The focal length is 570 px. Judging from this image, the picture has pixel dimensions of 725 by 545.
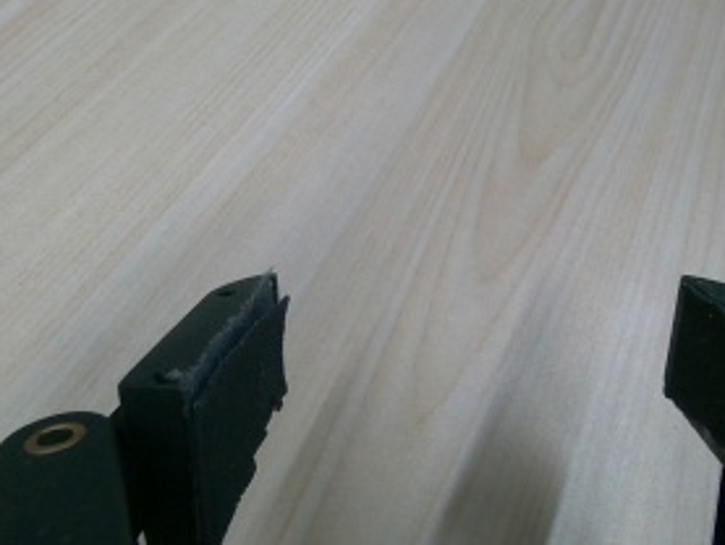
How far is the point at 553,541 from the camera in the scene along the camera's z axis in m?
0.116

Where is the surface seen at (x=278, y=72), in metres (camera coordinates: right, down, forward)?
(-0.025, -0.060, 0.175)

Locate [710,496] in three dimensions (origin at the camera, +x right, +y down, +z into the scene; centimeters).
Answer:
(8.0, 5.1, 12.1)

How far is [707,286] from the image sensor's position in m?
0.086

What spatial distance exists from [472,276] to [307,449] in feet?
0.192

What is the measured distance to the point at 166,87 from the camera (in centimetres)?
17.0

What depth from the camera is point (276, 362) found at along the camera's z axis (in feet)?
0.316

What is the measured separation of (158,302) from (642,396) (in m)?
0.118

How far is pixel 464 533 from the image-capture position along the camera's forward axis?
0.116m

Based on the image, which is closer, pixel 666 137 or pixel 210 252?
pixel 210 252

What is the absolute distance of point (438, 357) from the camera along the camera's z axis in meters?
0.134

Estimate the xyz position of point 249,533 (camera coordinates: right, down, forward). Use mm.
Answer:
(-22, 52, 115)

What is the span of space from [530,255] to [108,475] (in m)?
0.116

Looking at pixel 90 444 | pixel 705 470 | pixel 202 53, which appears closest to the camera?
pixel 90 444

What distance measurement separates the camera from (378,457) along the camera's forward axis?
12.3cm

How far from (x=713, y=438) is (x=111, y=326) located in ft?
0.403

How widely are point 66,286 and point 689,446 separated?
15.1cm

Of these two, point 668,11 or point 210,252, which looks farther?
point 668,11

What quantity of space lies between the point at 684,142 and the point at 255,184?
0.439 feet

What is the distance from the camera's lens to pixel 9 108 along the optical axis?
163mm

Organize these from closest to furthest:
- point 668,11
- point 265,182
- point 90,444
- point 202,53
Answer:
point 90,444 → point 265,182 → point 202,53 → point 668,11

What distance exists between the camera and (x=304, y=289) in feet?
0.464

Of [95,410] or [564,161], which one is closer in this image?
[95,410]
